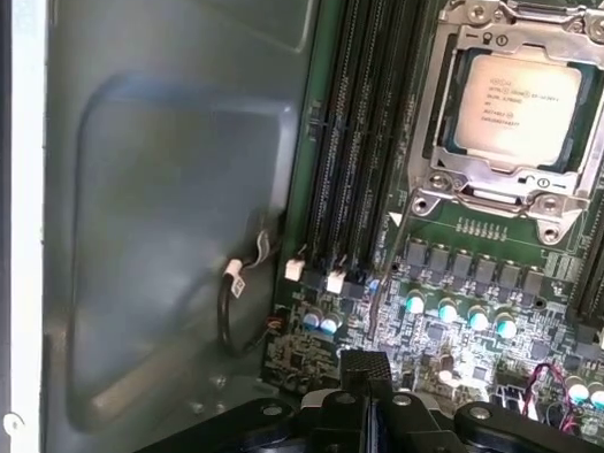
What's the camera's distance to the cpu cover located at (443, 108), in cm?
18.5 cm
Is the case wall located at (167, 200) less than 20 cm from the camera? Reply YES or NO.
YES
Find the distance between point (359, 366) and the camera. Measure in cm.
14.8 cm
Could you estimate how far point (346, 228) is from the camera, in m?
0.213 m
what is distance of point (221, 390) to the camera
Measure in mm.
192 mm
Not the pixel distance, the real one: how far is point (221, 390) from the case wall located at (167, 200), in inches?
3.7 in
